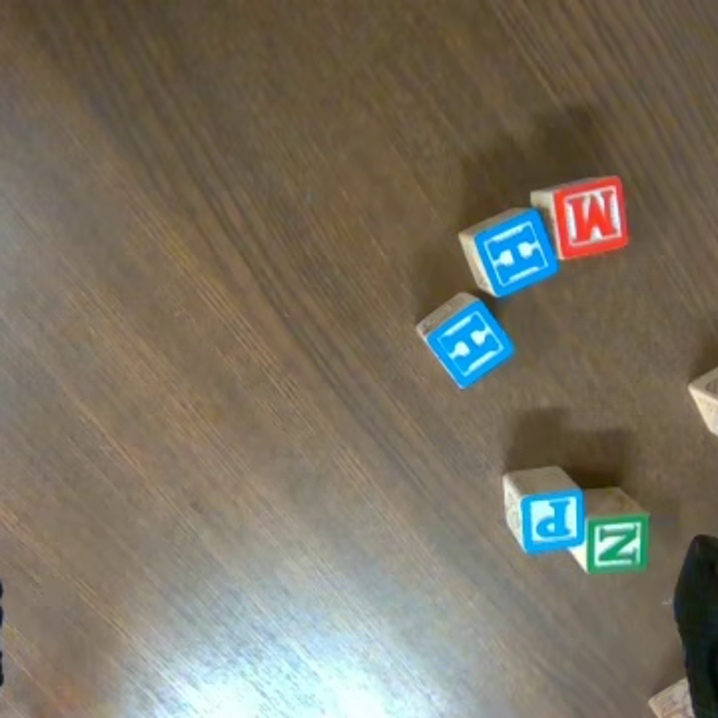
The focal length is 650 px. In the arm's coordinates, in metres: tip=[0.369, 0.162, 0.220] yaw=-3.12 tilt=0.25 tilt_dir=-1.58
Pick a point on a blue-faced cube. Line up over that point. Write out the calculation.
Blue-faced cube: pixel (465, 338)
Going straight down, the gripper lands at: (312, 332)
Gap right in the picture: about 0.068 m
Gap up in the picture: about 0.004 m
Picture right, in the arm's axes = (cos(yaw), sin(yaw)) = (cos(-3.12), sin(-3.12)) = (-1.000, -0.022)
Picture up, in the arm's axes = (-sin(yaw), cos(yaw)) = (0.022, -1.000)
Move = gap right * picture right + gap up * picture up = 0.068 * (-1.000, -0.022) + 0.004 * (0.022, -1.000) = (-0.068, -0.005) m
Goal = tip + move = (0.369, 0.162) + (-0.068, -0.005) = (0.301, 0.157) m
Distance to move = sqrt((-0.068)^2 + (-0.005)^2) = 0.068 m
Already lined up (within 0.02 m)? 0.068 >= 0.02, so no
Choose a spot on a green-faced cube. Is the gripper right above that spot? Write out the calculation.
Green-faced cube: pixel (611, 551)
Going straight down, the gripper lands at: (312, 332)
Gap right in the picture: about 0.146 m
Gap up in the picture: about -0.102 m
Picture right, in the arm's axes = (cos(yaw), sin(yaw)) = (cos(-3.12), sin(-3.12)) = (-1.000, -0.022)
Picture up, in the arm's axes = (-sin(yaw), cos(yaw)) = (0.022, -1.000)
Move = gap right * picture right + gap up * picture up = 0.146 * (-1.000, -0.022) + (-0.102) * (0.022, -1.000) = (-0.148, 0.099) m
Goal = tip + move = (0.369, 0.162) + (-0.148, 0.099) = (0.221, 0.261) m
Distance to move = sqrt((-0.148)^2 + 0.099^2) = 0.178 m
Lined up (within 0.02 m)? 0.178 >= 0.02, so no
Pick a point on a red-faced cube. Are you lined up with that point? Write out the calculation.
Red-faced cube: pixel (581, 206)
Going straight down, the gripper lands at: (312, 332)
Gap right in the picture: about 0.114 m
Gap up in the picture: about 0.062 m
Picture right, in the arm's axes = (cos(yaw), sin(yaw)) = (cos(-3.12), sin(-3.12)) = (-1.000, -0.022)
Picture up, in the arm's axes = (-sin(yaw), cos(yaw)) = (0.022, -1.000)
Move = gap right * picture right + gap up * picture up = 0.114 * (-1.000, -0.022) + 0.062 * (0.022, -1.000) = (-0.113, -0.065) m
Goal = tip + move = (0.369, 0.162) + (-0.113, -0.065) = (0.256, 0.097) m
Distance to move = sqrt((-0.113)^2 + (-0.065)^2) = 0.130 m
Lined up (within 0.02 m)? 0.130 >= 0.02, so no
